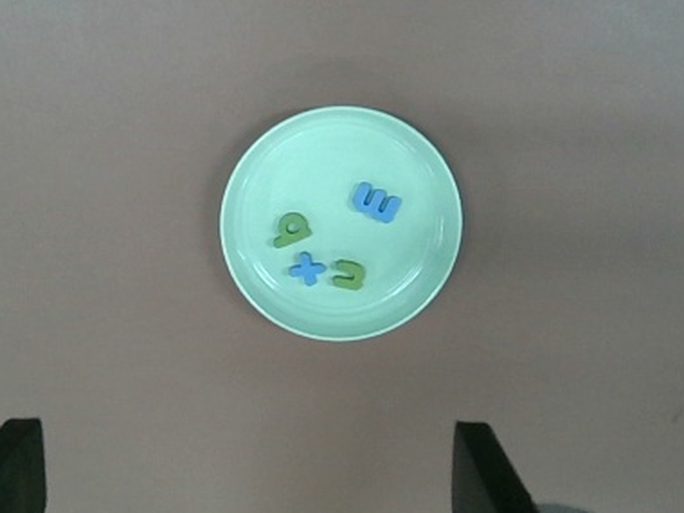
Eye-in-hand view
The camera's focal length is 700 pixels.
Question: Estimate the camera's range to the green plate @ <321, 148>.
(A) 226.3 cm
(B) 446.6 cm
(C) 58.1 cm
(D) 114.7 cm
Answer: (C)

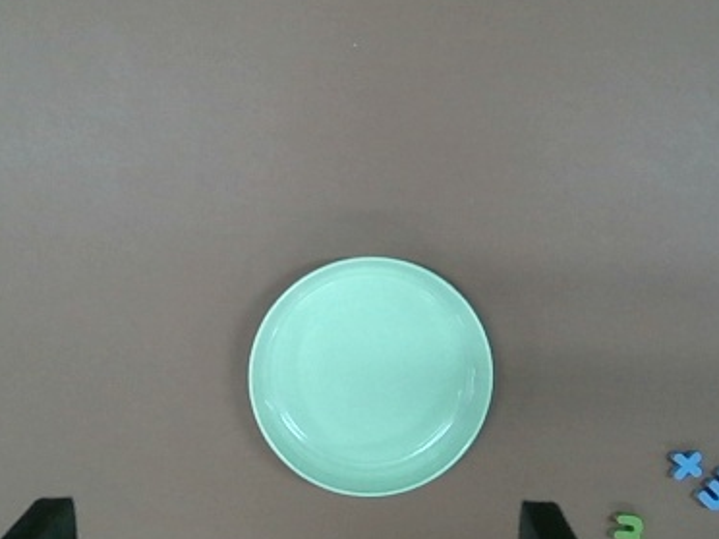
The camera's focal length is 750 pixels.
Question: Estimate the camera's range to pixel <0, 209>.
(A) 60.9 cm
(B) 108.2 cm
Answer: (A)

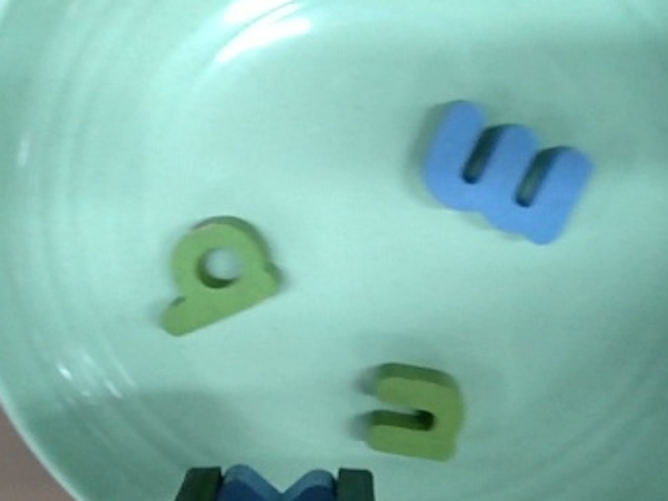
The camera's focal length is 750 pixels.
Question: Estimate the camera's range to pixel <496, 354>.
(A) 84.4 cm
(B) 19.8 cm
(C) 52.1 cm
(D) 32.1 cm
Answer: (B)

